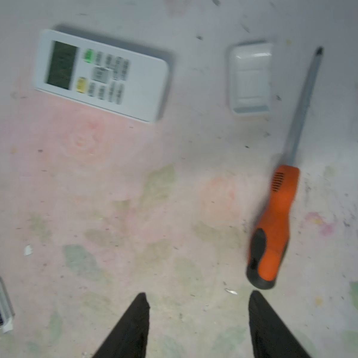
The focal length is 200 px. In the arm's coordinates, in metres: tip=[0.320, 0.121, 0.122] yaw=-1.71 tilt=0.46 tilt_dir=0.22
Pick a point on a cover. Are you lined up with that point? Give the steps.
Cover: at (250, 77)
Where the gripper would land: (213, 237)
Error right in the picture ≈ 0.035 m
Error up in the picture ≈ 0.142 m
Picture right, in the arm's axes = (cos(yaw), sin(yaw)) = (cos(-1.71), sin(-1.71)) = (-0.139, -0.990)
Picture up, in the arm's axes = (-sin(yaw), cos(yaw)) = (0.990, -0.139)
Move = error right × picture right + error up × picture up = 0.035 × (-0.139, -0.990) + 0.142 × (0.990, -0.139) = (0.136, -0.054) m
New position = tip + move = (0.320, 0.121) + (0.136, -0.054) = (0.456, 0.067) m
Distance to move = √(0.136² + (-0.054)²) = 0.146 m
Lined up (within 0.02 m)? 0.146 ≥ 0.02, so no
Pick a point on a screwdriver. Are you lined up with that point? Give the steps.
Screwdriver: at (273, 230)
Where the gripper would land: (213, 237)
Error right in the picture ≈ 0.051 m
Error up in the picture ≈ 0.015 m
Picture right, in the arm's axes = (cos(yaw), sin(yaw)) = (cos(-1.71), sin(-1.71)) = (-0.139, -0.990)
Picture up, in the arm's axes = (-sin(yaw), cos(yaw)) = (0.990, -0.139)
Move = error right × picture right + error up × picture up = 0.051 × (-0.139, -0.990) + 0.015 × (0.990, -0.139) = (0.008, -0.053) m
New position = tip + move = (0.320, 0.121) + (0.008, -0.053) = (0.328, 0.068) m
Distance to move = √(0.008² + (-0.053)²) = 0.054 m
Lined up (within 0.02 m)? 0.054 ≥ 0.02, so no
